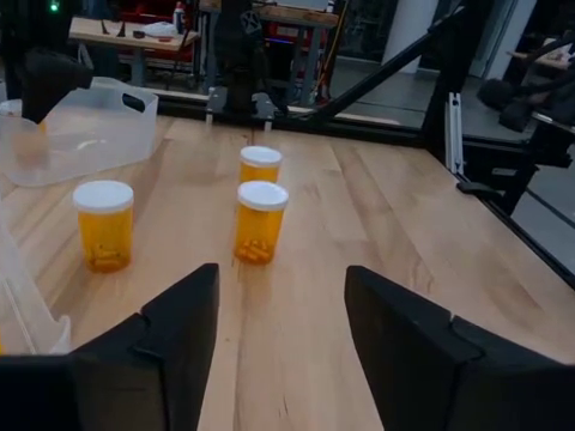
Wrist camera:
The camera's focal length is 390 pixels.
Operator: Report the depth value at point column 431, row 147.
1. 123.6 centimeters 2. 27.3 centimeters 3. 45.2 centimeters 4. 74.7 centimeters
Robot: 4
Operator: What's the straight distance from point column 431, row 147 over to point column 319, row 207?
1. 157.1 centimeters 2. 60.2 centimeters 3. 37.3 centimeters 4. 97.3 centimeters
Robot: 3
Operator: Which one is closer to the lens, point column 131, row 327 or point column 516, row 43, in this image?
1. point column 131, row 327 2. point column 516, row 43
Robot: 1
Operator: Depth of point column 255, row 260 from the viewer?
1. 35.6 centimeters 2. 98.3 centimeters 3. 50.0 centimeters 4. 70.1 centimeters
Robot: 1
